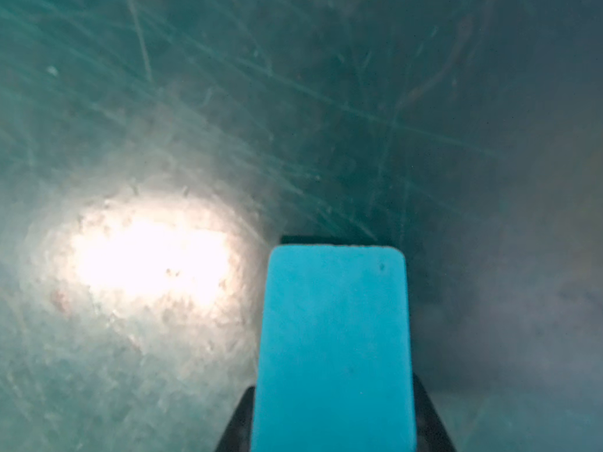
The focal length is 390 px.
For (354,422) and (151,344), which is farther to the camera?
(151,344)

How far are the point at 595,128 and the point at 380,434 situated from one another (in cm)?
6.9

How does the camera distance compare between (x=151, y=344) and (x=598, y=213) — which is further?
(x=151, y=344)

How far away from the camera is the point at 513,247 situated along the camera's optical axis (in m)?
0.086

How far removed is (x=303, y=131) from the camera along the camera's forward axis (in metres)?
0.080

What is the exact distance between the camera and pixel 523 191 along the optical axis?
0.265 ft

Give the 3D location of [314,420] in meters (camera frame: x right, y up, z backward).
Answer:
(0.002, -0.031, -0.073)

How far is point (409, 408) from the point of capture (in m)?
0.073

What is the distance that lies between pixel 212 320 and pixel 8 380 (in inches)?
2.36

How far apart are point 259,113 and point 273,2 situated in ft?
0.065

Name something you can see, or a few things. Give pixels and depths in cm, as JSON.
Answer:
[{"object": "teal house-shaped block", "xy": [333, 342], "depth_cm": 7.5}]

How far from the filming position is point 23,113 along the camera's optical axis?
0.083 metres

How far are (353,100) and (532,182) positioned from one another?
4.1 centimetres

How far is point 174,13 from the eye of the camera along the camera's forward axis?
0.073 m

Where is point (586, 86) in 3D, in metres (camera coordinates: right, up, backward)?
(0.055, 0.025, -0.072)

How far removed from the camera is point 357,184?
0.083 meters

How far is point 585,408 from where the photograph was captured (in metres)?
0.102
